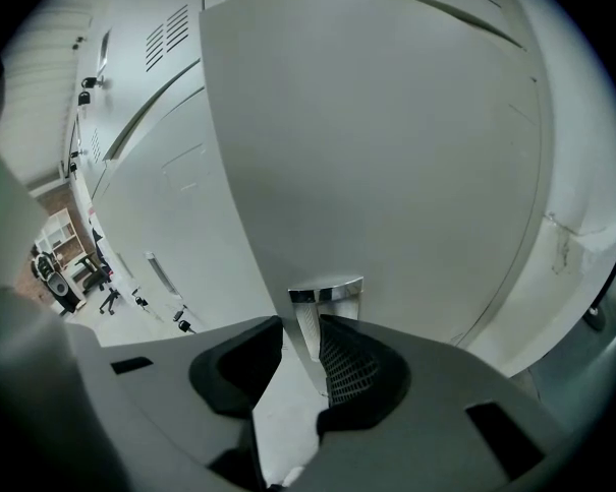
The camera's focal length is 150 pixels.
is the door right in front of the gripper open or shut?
it looks shut
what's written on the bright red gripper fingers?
the fingers are black, not red
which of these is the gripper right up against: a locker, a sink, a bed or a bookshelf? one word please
locker
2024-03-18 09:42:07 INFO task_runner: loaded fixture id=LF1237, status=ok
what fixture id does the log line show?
fixture id LF1237
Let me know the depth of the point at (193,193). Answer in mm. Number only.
123
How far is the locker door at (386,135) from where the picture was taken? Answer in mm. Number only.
77
